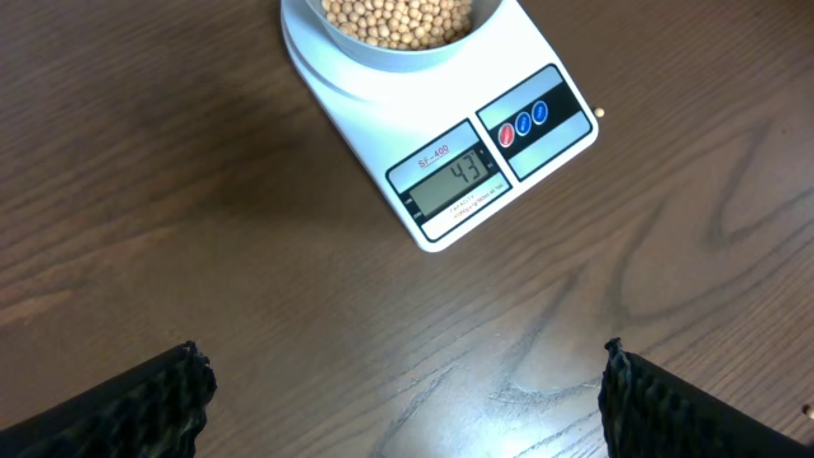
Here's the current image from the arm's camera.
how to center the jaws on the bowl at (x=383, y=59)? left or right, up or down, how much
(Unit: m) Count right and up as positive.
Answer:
[-0.014, 0.057]
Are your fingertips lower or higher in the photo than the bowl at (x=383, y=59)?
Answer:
lower
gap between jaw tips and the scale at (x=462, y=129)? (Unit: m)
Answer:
0.204
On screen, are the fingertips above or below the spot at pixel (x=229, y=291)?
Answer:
below
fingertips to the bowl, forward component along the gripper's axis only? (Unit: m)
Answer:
0.166
